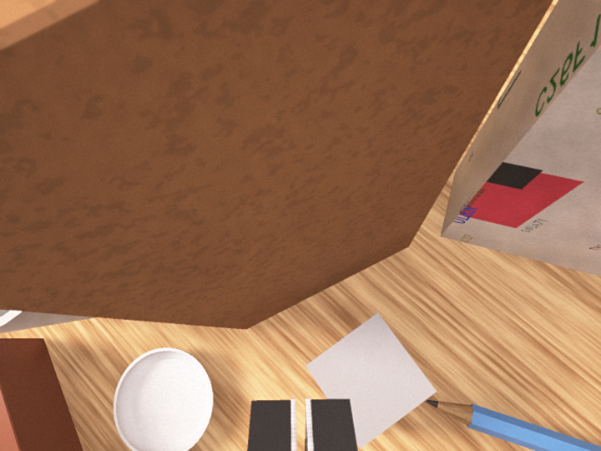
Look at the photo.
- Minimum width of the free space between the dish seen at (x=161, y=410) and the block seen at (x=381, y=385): 51 millimetres
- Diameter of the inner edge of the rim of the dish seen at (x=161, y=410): 49 millimetres
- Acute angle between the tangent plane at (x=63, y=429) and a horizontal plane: 90 deg
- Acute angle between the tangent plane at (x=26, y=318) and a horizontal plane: 81 deg
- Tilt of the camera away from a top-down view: 17 deg
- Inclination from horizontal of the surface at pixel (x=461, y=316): 0 deg
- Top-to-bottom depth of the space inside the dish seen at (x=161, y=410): 7 millimetres
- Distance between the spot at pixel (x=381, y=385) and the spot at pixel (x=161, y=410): 115 millimetres
